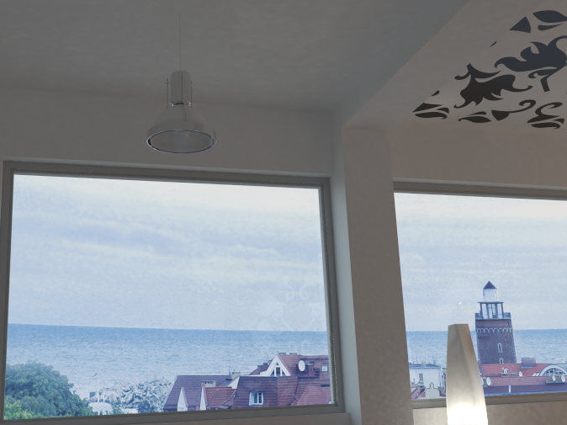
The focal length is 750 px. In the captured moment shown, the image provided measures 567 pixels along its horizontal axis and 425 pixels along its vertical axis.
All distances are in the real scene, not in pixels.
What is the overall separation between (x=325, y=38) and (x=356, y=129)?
1.13 meters

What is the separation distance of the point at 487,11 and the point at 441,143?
84.3 inches

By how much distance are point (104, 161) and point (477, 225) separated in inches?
121

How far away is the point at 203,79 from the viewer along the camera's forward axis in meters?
5.23

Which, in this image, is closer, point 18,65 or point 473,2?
point 473,2

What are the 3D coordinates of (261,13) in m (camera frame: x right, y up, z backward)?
(-0.13, 1.17, -4.40)

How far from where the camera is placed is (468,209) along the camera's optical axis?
20.5ft

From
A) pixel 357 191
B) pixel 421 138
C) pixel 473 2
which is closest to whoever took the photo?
pixel 473 2

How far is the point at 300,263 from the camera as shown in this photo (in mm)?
5653

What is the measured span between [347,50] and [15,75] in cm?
221

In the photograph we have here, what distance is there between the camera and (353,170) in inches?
222

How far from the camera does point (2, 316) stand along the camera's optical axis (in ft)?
16.1

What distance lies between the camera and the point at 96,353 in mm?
5038

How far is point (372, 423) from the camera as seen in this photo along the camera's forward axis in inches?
202

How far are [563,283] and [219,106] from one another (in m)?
3.26

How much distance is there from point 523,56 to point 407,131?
4.08 ft

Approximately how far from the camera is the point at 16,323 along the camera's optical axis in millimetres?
4937

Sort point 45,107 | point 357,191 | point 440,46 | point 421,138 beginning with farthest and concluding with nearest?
point 421,138
point 357,191
point 45,107
point 440,46

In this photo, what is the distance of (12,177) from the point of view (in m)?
5.17

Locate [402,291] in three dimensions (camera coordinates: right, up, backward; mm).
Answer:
(938, -623, -5850)

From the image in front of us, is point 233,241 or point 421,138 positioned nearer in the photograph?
point 233,241

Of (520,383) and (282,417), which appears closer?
(282,417)

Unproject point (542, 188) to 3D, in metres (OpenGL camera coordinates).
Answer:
(2.25, 0.21, -6.45)
